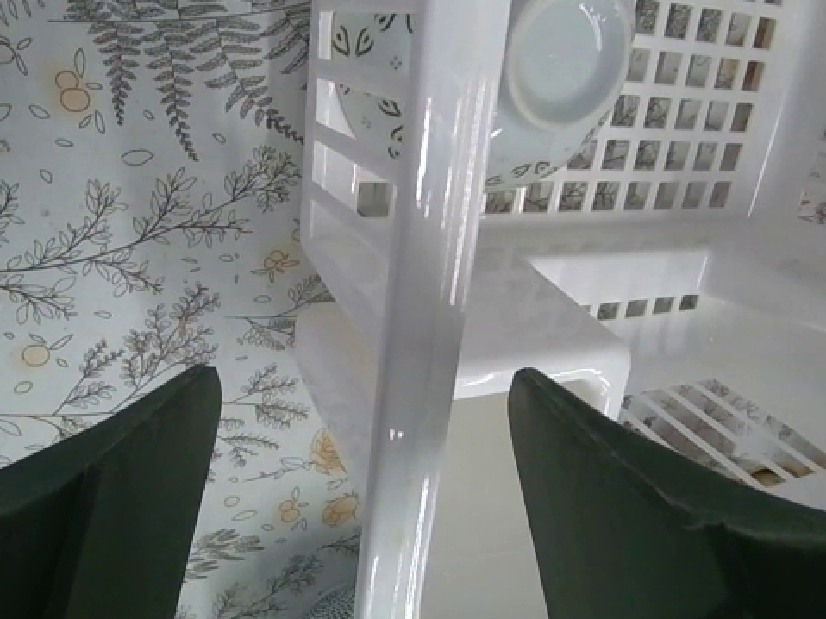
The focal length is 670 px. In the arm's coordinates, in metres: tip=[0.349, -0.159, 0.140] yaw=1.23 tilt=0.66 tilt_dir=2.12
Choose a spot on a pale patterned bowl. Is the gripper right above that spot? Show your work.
Pale patterned bowl: pixel (571, 26)
Spot straight below the gripper: (360, 379)
Offset right in the image ≈ 0.100 m
Offset up in the image ≈ 0.074 m
Image right, in the arm's axes = (cos(yaw), sin(yaw)) = (cos(1.23), sin(1.23)) = (0.334, 0.942)
Image up, in the arm's axes = (-sin(yaw), cos(yaw)) = (-0.942, 0.334)
Move = offset right × image right + offset up × image up = 0.100 × (0.334, 0.942) + 0.074 × (-0.942, 0.334) = (-0.036, 0.119) m
Target = tip + move = (0.349, -0.159) + (-0.036, 0.119) = (0.313, -0.040) m
Length of the move = √((-0.036)² + 0.119²) = 0.124 m
Lined up (within 0.02 m)? 0.124 ≥ 0.02, so no
